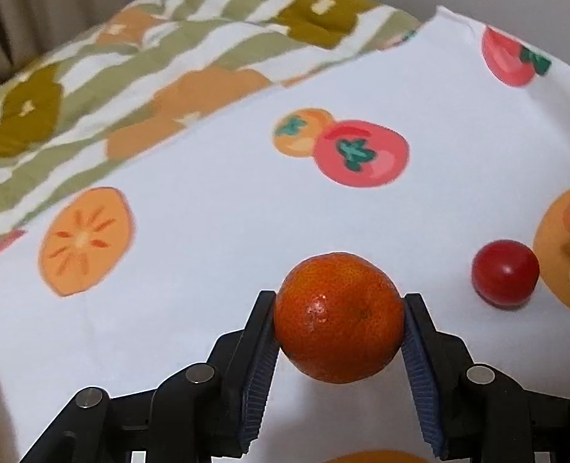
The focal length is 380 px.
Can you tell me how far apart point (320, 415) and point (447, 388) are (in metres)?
0.101

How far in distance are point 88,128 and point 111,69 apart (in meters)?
0.128

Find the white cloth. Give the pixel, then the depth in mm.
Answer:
[220,322], 189 mm

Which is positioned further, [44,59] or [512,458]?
[44,59]

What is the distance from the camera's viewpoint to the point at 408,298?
4.26 inches

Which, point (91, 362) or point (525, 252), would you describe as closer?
point (525, 252)

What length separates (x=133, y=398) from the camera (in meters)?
0.076

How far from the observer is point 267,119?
270 millimetres

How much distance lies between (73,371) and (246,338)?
15.7cm

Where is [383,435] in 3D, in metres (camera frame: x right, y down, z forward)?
(0.039, 0.089, 0.144)

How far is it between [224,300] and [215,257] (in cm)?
2.8

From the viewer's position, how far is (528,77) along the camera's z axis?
226mm

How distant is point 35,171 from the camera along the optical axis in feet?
1.956

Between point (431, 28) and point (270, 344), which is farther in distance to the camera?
point (431, 28)

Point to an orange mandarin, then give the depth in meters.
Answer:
(338, 317), 0.096 meters

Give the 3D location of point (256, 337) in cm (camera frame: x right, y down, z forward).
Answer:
(-0.7, 2.6, 9.1)

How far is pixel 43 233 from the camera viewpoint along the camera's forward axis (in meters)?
0.250

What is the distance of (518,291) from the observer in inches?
5.81

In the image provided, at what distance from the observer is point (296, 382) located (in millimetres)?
165
